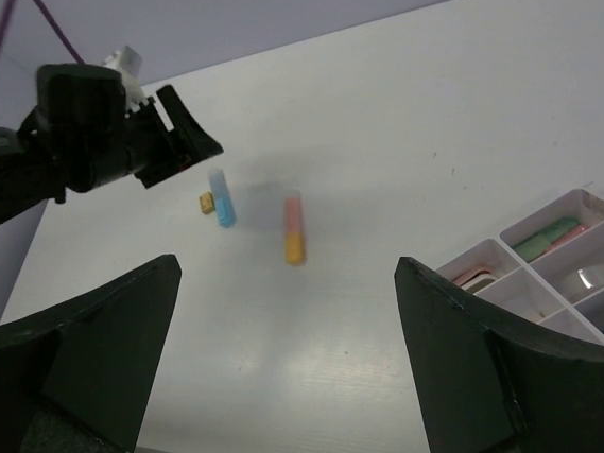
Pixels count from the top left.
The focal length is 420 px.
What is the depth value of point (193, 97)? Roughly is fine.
825 millimetres.
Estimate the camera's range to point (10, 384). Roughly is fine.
66 millimetres.
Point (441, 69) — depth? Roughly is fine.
608 millimetres.
